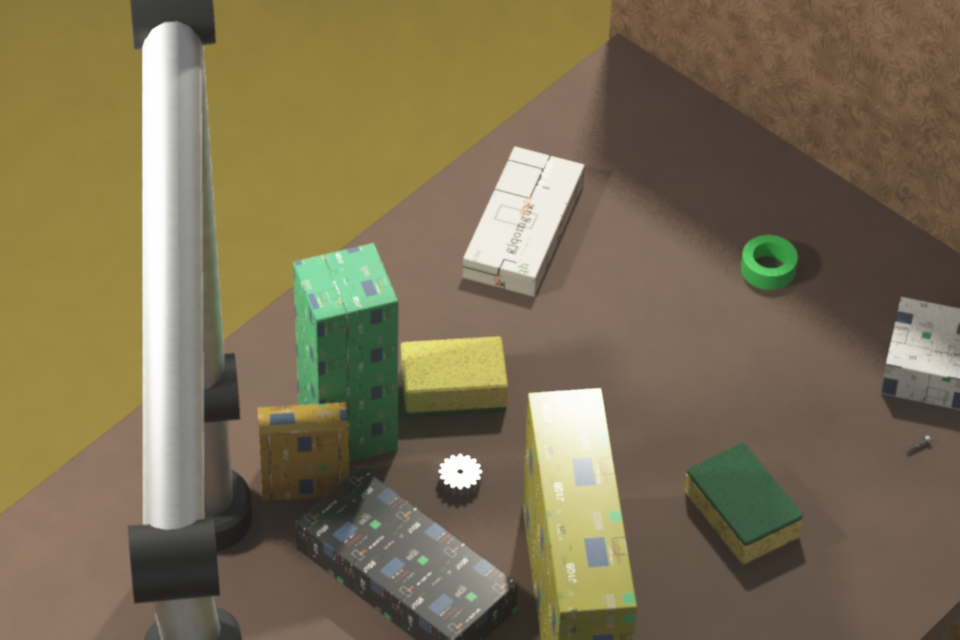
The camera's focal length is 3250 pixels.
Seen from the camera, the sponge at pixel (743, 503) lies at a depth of 279 centimetres.
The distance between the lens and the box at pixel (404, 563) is 273 centimetres.
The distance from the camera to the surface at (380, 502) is 277 centimetres.
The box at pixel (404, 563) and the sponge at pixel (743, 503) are 30 centimetres apart.
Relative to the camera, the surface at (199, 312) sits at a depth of 234 centimetres.
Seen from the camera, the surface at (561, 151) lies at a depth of 310 centimetres.
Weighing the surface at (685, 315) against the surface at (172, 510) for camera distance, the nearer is the surface at (172, 510).
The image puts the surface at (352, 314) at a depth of 270 centimetres.
